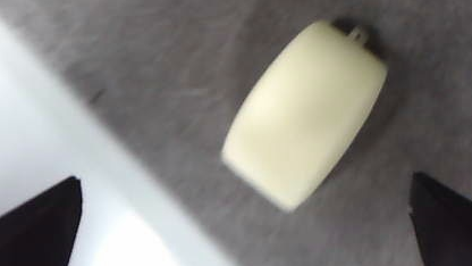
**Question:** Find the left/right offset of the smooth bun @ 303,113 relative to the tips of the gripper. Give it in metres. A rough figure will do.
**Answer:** 0.02 m right to line up with the smooth bun @ 303,113.

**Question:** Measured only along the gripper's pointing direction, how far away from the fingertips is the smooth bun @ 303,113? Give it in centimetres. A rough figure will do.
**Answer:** 4 cm from the fingertips.

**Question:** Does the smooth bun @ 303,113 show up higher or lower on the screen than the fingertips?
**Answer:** The smooth bun @ 303,113 is higher in the picture.

